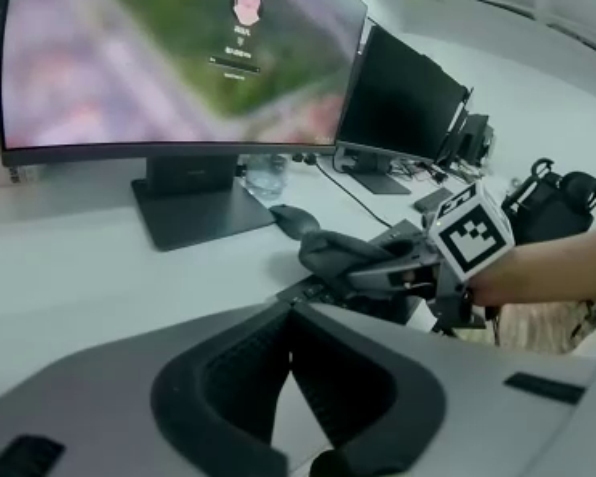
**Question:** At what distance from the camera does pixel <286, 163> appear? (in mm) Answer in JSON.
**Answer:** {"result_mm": 486}

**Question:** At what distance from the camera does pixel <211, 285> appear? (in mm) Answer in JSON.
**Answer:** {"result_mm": 297}

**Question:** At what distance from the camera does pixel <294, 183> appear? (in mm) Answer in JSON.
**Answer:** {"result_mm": 609}

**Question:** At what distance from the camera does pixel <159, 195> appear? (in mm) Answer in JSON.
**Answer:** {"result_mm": 376}

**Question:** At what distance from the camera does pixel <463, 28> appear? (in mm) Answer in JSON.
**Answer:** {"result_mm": 2631}

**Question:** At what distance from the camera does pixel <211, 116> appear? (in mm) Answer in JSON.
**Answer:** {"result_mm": 277}

